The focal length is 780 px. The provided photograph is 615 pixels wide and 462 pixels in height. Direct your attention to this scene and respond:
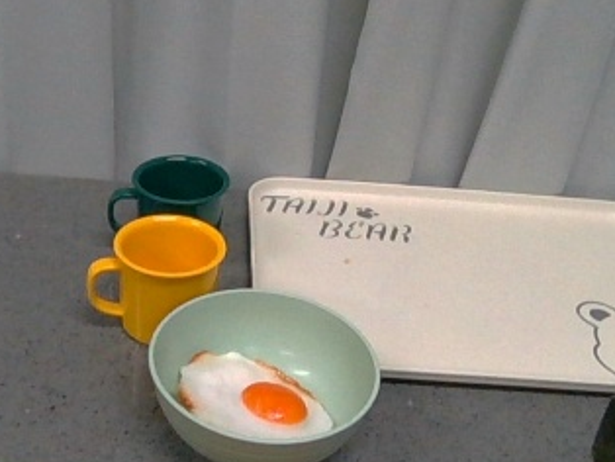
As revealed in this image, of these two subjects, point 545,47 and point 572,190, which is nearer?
point 545,47

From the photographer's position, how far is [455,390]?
1.777 ft

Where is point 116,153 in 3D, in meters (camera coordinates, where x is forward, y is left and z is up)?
(0.731, 0.181, 0.074)

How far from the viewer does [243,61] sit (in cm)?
68.5

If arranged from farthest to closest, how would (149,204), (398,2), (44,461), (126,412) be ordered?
(398,2)
(149,204)
(126,412)
(44,461)

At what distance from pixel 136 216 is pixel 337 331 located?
0.721ft

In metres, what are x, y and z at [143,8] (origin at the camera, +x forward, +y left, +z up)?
(0.665, 0.140, 0.190)

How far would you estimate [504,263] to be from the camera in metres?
0.689

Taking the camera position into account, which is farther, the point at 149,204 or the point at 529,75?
the point at 529,75

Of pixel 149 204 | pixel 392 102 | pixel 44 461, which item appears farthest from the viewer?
pixel 392 102

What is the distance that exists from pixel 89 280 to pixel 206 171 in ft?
0.515

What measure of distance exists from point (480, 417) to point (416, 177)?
0.299m

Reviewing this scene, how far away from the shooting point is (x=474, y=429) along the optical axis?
1.669ft

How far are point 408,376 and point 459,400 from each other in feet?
0.118

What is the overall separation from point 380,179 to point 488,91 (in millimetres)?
120

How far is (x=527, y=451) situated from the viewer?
49.9 cm

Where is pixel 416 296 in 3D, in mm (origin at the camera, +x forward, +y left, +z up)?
(626, -83, -52)

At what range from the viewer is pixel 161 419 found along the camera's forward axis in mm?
470

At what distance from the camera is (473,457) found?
48.7 centimetres

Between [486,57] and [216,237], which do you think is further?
[486,57]

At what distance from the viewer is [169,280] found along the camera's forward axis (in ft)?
1.624

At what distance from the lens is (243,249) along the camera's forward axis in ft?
2.164

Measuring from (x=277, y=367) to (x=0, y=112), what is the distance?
0.378 m
